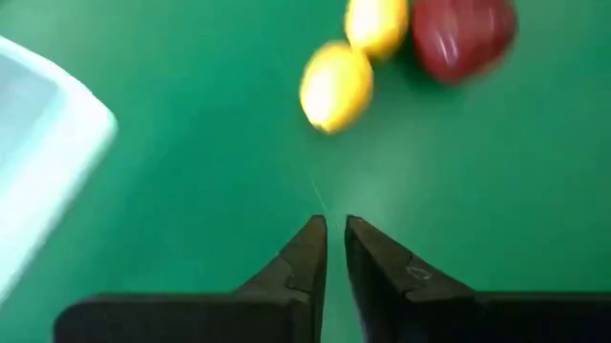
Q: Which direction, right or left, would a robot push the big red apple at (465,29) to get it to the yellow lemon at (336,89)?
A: left
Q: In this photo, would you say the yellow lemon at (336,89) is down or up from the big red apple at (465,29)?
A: down
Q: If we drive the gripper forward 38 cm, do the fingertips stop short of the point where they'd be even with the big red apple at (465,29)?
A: no
